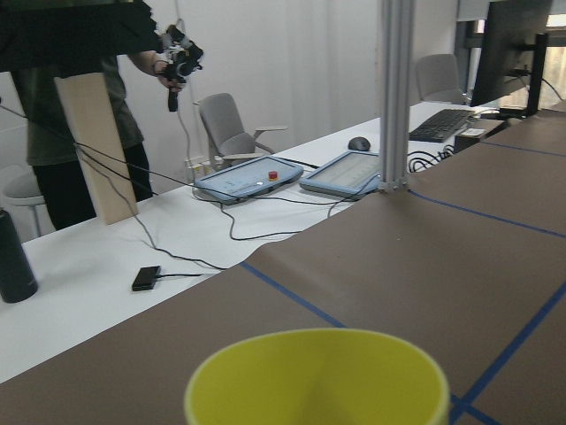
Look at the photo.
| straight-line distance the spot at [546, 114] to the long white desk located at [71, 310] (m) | 1.415 |
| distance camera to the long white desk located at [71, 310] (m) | 0.778 |
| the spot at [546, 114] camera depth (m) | 1.282 |
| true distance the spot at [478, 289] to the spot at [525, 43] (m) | 1.254 |
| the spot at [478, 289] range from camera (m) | 0.572 |
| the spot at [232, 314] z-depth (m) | 0.575 |
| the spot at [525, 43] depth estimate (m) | 1.433 |
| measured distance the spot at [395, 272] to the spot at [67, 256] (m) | 0.758 |
